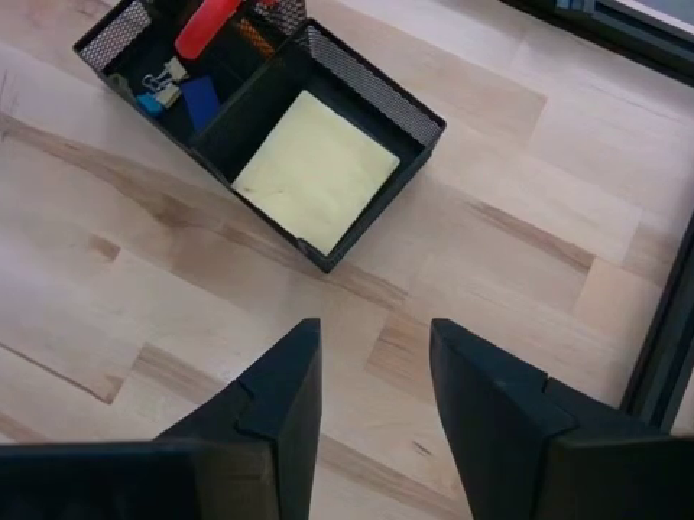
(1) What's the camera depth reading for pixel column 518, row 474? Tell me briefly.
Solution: Pixel column 518, row 474 appears at a camera distance of 2.7 in.
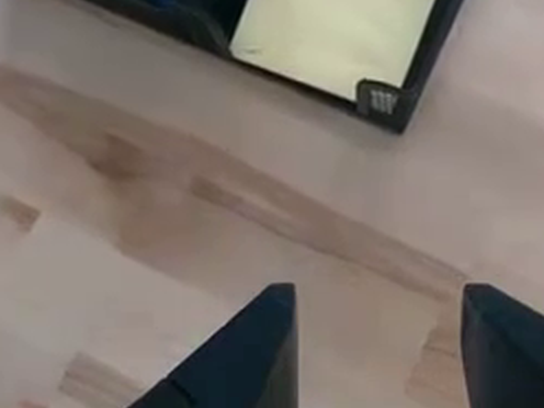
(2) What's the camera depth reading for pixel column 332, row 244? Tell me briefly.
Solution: Pixel column 332, row 244 appears at a camera distance of 12.0 in.
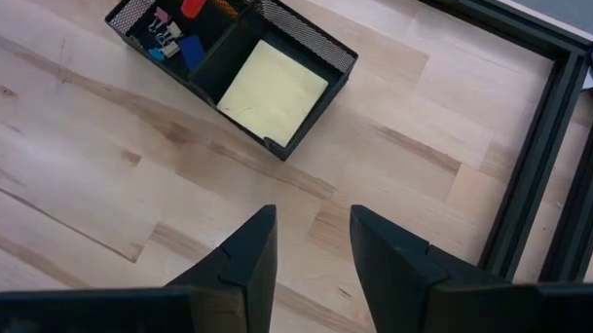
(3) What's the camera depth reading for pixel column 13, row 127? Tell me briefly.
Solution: Pixel column 13, row 127 appears at a camera distance of 11.9 in.
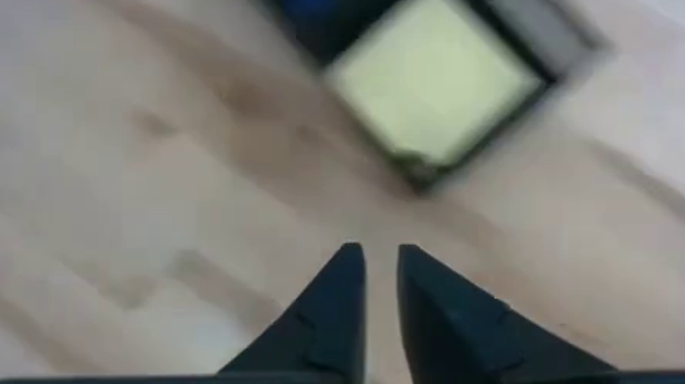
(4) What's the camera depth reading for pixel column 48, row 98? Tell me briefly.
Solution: Pixel column 48, row 98 appears at a camera distance of 10.7 in.
